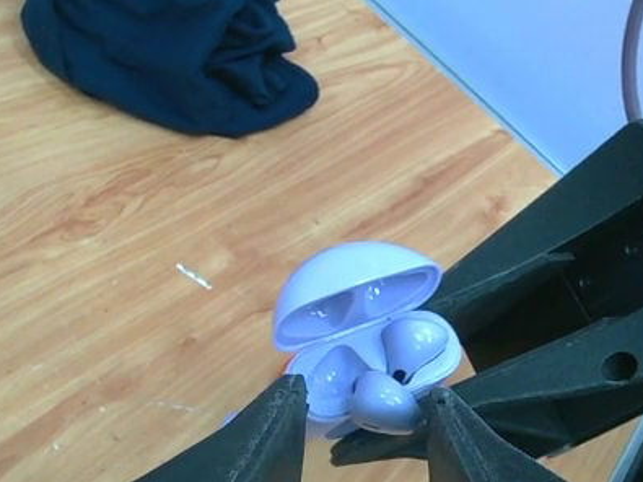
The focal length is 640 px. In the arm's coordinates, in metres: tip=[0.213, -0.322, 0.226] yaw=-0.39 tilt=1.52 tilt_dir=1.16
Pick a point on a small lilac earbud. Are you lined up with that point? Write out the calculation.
Small lilac earbud: at (384, 406)
Where the gripper would land if lowered vertically: (358, 401)
Gap right in the image: about 0.007 m
Gap up in the image: about 0.002 m
Image right, in the arm's axes = (cos(yaw), sin(yaw)) = (cos(-0.39), sin(-0.39)) = (0.925, -0.380)
Image up, in the arm's axes = (-sin(yaw), cos(yaw)) = (0.380, 0.925)
Move = gap right * image right + gap up * image up = 0.007 * (0.925, -0.380) + 0.002 * (0.380, 0.925) = (0.007, -0.001) m
Target = tip + move = (0.213, -0.322) + (0.007, -0.001) = (0.220, -0.323) m
Distance to move = sqrt(0.007^2 + (-0.001)^2) = 0.007 m
Lined up (within 0.02 m)? 0.007 < 0.02, so yes
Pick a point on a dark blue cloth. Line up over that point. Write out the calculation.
Dark blue cloth: at (153, 15)
Where the gripper would land if lowered vertically: (358, 401)
Gap right in the image: about -0.105 m
Gap up in the image: about 0.337 m
Image right, in the arm's axes = (cos(yaw), sin(yaw)) = (cos(-0.39), sin(-0.39)) = (0.925, -0.380)
Image up, in the arm's axes = (-sin(yaw), cos(yaw)) = (0.380, 0.925)
Move = gap right * image right + gap up * image up = -0.105 * (0.925, -0.380) + 0.337 * (0.380, 0.925) = (0.031, 0.352) m
Target = tip + move = (0.213, -0.322) + (0.031, 0.352) = (0.244, 0.030) m
Distance to move = sqrt(0.031^2 + 0.352^2) = 0.353 m
Lined up to begin with (within 0.02 m)? 0.353 >= 0.02, so no
